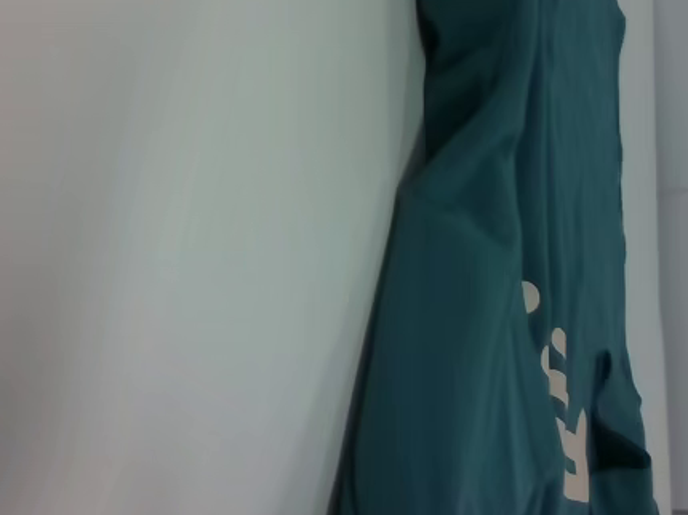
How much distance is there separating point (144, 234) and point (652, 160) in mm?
1019

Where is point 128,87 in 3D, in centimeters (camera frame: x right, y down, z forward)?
(-3.5, -2.8, 15.7)

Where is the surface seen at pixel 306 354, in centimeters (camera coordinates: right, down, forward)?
(-0.8, 2.1, 21.3)

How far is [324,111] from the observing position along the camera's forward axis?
23.2 cm

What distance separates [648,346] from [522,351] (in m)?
0.579

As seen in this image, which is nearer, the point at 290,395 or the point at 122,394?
the point at 122,394

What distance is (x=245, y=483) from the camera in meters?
0.184

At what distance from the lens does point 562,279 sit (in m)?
0.455

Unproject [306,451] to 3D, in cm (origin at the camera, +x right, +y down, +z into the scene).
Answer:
(-0.8, 4.2, 21.0)

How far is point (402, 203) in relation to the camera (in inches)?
10.73

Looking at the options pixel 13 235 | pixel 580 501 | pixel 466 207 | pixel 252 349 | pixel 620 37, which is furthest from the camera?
pixel 620 37

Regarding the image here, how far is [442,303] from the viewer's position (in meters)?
0.262

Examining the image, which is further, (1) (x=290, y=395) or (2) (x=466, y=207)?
(2) (x=466, y=207)

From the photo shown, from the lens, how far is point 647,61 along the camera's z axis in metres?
1.125

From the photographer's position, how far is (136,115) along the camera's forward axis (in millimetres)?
159

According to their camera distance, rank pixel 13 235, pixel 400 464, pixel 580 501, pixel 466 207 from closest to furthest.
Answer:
pixel 13 235
pixel 400 464
pixel 466 207
pixel 580 501

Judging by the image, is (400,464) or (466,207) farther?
(466,207)

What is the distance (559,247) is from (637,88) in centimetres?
60.3

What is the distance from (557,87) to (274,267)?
34.6 cm

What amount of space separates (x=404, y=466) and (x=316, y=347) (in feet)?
0.120

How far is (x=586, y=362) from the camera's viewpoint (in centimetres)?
55.3

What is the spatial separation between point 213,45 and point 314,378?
3.01 inches

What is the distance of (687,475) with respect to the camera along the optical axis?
0.990 m
